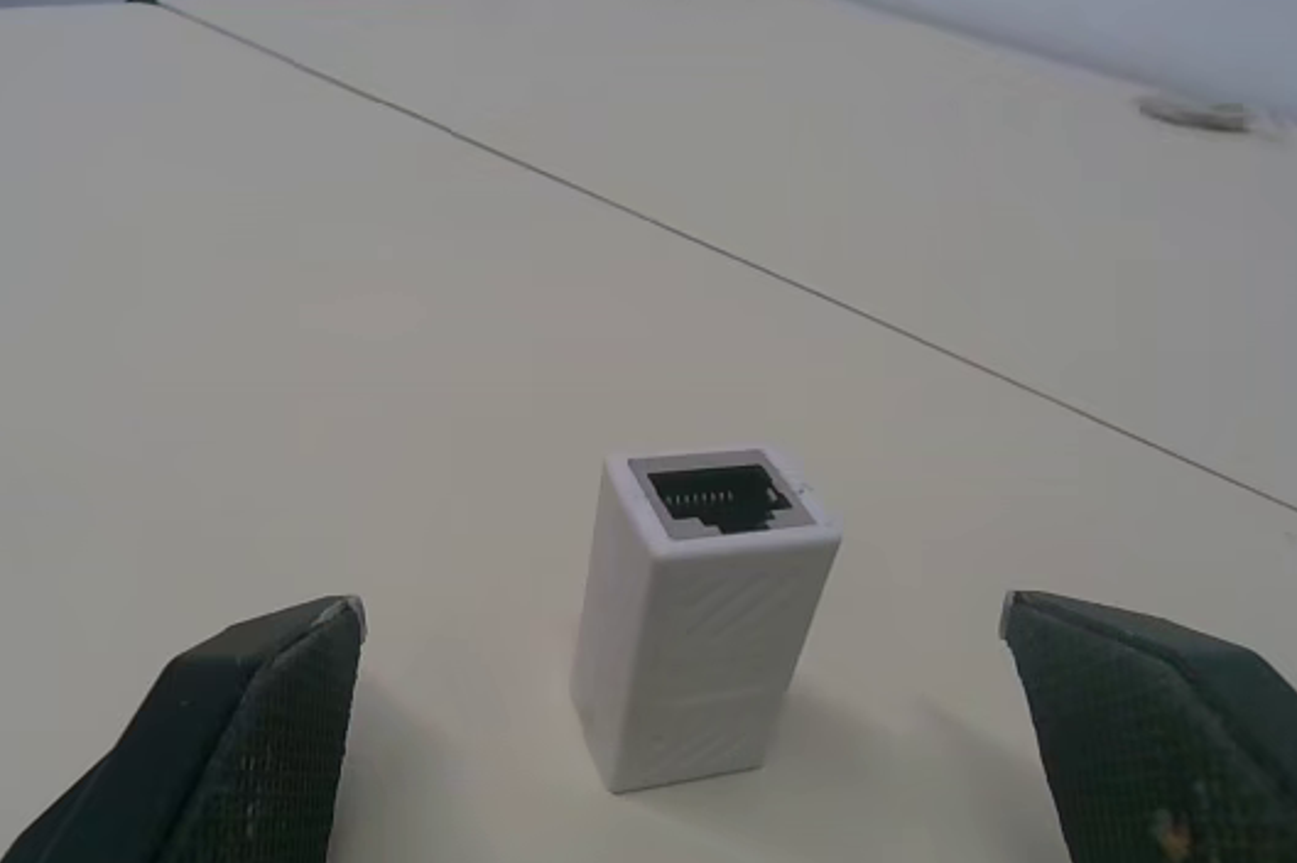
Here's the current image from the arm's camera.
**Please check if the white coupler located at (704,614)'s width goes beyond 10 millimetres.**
yep

